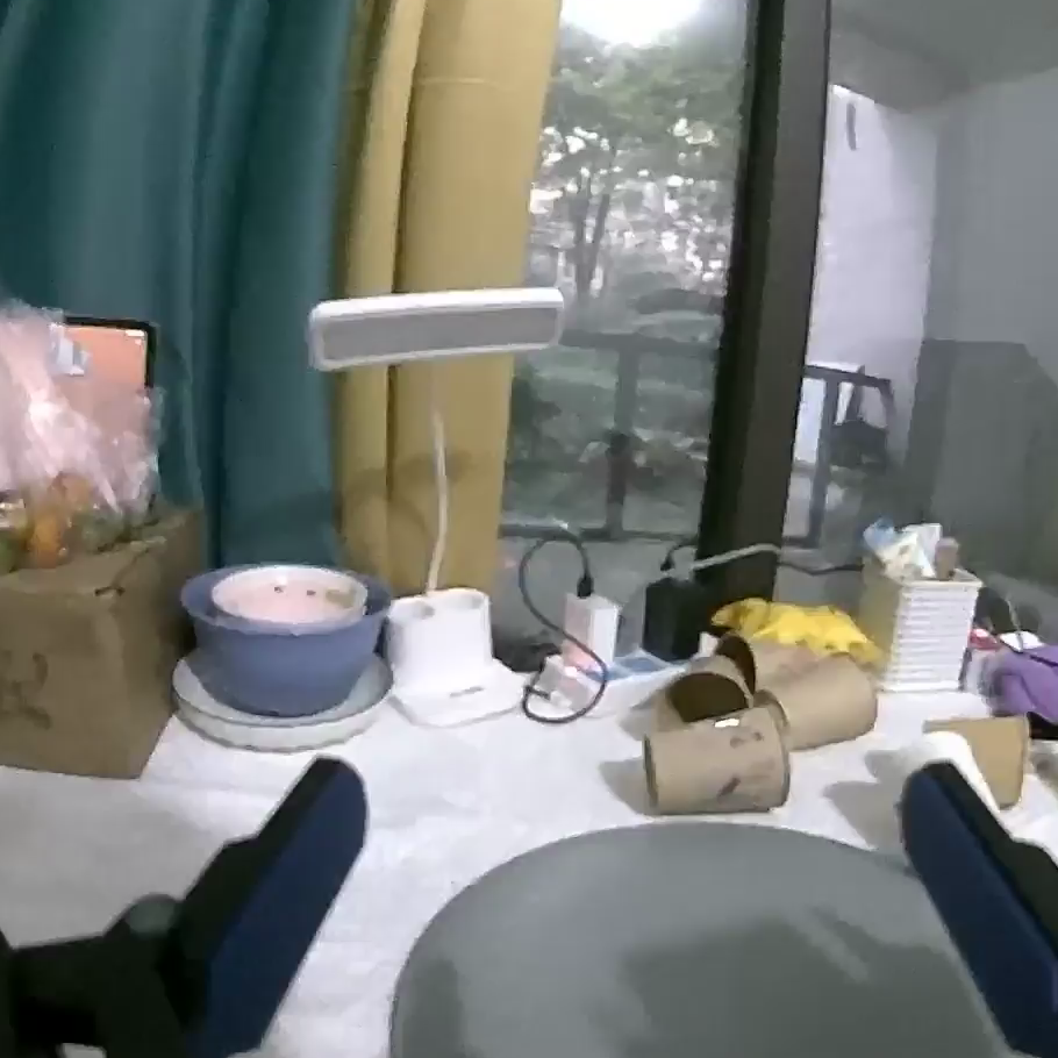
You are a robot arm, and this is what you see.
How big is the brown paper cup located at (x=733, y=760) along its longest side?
Approx. 8.9 cm.
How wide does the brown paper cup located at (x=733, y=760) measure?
Approx. 6.0 cm.
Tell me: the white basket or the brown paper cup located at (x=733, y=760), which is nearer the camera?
The brown paper cup.
